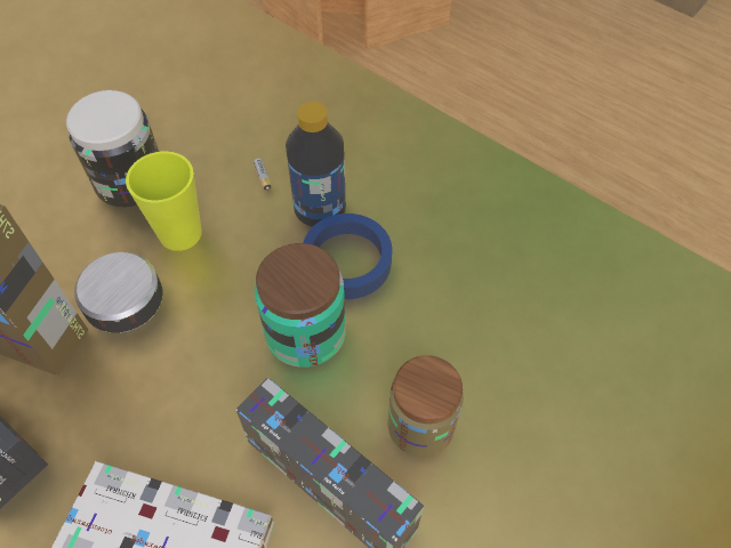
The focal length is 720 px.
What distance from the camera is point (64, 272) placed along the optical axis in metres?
0.798

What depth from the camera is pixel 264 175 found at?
861 mm

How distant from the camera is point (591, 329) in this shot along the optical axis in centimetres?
76.1

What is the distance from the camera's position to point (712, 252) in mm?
1693

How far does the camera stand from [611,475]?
677 mm

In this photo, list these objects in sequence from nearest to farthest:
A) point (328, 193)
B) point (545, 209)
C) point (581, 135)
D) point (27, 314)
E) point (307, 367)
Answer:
point (27, 314)
point (307, 367)
point (328, 193)
point (545, 209)
point (581, 135)

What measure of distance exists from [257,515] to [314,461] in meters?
0.076

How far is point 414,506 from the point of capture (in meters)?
0.577

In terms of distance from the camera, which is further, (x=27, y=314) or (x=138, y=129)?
(x=138, y=129)

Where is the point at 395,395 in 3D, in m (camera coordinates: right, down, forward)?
(0.026, 0.104, 0.617)

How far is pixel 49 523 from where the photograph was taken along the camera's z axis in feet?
2.140

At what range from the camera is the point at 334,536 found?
25.46 inches

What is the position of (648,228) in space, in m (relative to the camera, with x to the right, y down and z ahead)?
(0.326, -0.052, 0.832)

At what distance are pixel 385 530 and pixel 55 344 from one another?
37.5cm

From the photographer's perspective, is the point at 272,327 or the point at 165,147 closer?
the point at 272,327

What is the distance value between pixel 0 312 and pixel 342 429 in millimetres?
325

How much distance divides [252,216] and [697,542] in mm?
562

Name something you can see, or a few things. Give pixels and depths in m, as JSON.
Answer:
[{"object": "can", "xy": [119, 291], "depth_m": 0.744}, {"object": "cup", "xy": [161, 184], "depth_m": 0.791}, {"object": "jar", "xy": [425, 405], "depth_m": 0.610}]
